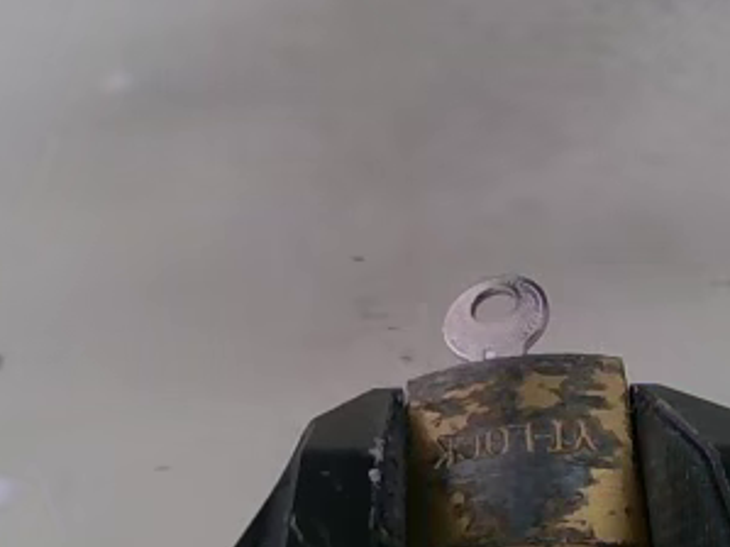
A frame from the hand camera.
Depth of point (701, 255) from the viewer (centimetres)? Maybe 15.6 centimetres.
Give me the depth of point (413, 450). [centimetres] Point (413, 450) sits about 9.2 centimetres away.
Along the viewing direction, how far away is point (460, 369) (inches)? About 3.7 inches from the camera.
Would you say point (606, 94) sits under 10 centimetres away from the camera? No.
